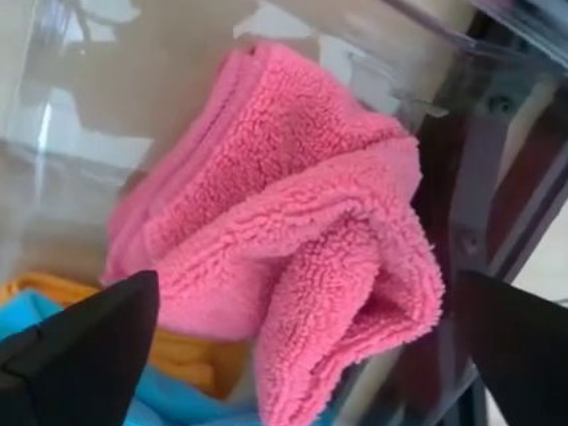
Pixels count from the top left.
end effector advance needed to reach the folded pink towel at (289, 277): 0.7 in.
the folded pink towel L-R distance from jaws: 0.2 in left.
